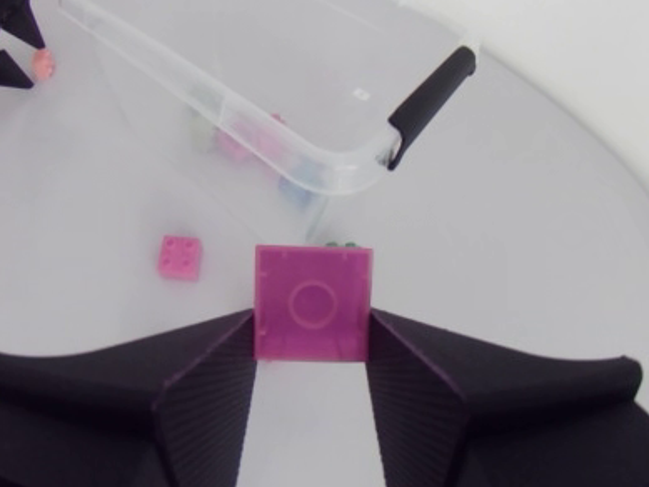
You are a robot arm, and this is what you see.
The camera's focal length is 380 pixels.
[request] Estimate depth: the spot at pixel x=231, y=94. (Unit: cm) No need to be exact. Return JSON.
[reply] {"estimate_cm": 16}
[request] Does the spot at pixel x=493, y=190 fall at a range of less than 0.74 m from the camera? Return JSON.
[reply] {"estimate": true}
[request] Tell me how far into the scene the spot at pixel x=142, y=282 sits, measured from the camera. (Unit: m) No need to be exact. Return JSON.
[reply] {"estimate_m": 0.29}
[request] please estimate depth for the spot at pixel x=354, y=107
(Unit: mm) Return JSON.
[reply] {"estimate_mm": 343}
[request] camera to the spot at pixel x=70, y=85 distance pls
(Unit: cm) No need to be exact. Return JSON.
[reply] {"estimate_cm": 36}
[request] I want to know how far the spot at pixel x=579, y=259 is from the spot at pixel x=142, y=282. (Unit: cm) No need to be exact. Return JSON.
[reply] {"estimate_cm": 47}
